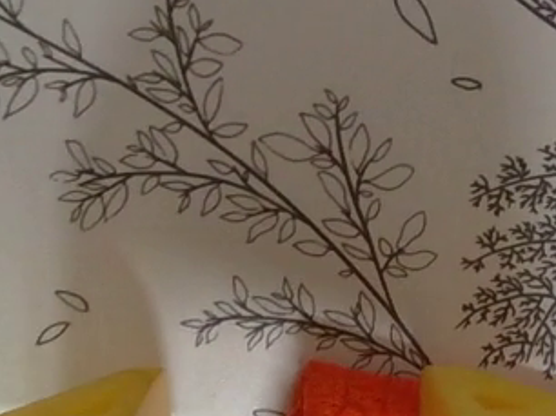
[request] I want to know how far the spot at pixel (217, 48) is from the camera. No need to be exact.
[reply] roughly 0.09 m
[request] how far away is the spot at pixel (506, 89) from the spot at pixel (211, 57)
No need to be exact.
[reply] roughly 0.04 m
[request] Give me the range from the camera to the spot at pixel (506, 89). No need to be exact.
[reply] roughly 0.09 m
